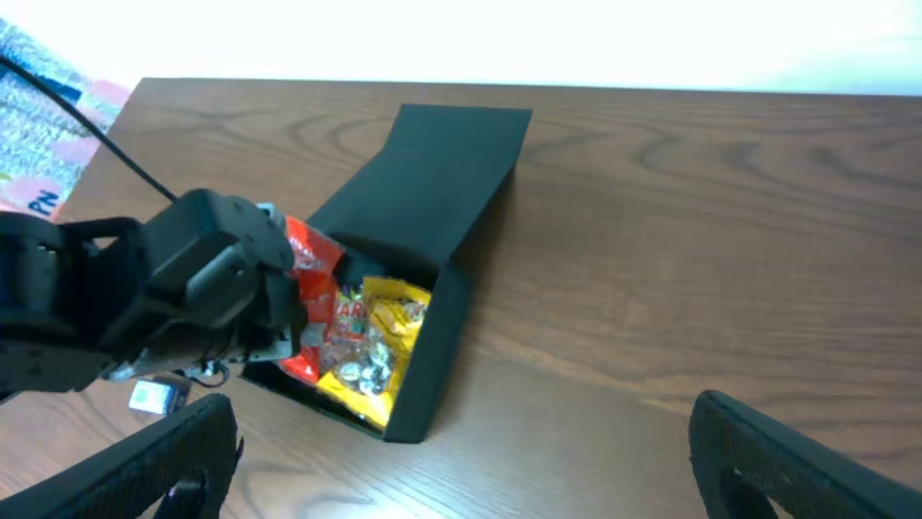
The off-center distance of the yellow packet at (395,300) from the gripper centerline is 7.1 centimeters left.
Counting only the direction the gripper points, the yellow packet at (395,300) is ahead of the jaw tips by 38.4 centimeters.
